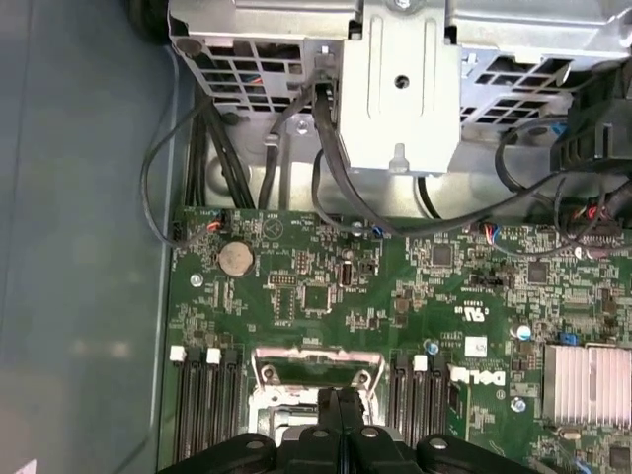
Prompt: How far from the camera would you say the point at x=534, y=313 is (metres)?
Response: Looks like 0.233 m.

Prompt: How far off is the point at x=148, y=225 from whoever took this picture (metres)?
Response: Depth: 0.207 m.

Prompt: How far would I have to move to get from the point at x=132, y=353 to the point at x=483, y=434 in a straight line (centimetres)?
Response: About 20.3 cm, straight-line.

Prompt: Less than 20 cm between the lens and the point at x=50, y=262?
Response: Yes

